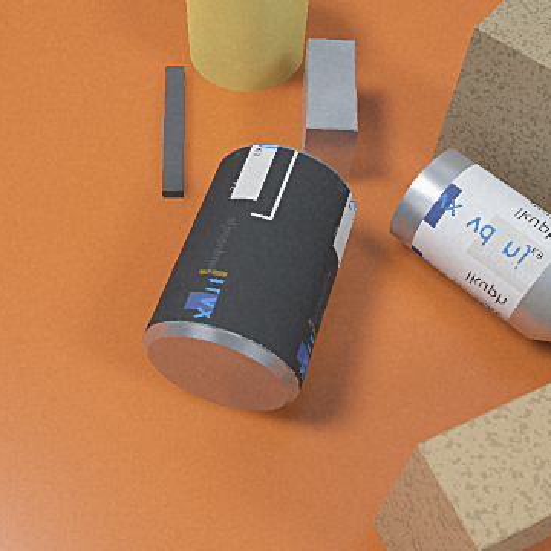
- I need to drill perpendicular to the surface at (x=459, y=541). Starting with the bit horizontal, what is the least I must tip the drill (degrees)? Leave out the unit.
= 0
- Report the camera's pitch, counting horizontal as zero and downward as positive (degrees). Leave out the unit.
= 59
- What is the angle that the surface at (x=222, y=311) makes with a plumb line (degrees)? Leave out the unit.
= 88
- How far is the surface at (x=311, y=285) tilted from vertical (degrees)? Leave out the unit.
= 37
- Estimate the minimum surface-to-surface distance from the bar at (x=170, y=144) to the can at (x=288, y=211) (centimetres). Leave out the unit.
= 3.2
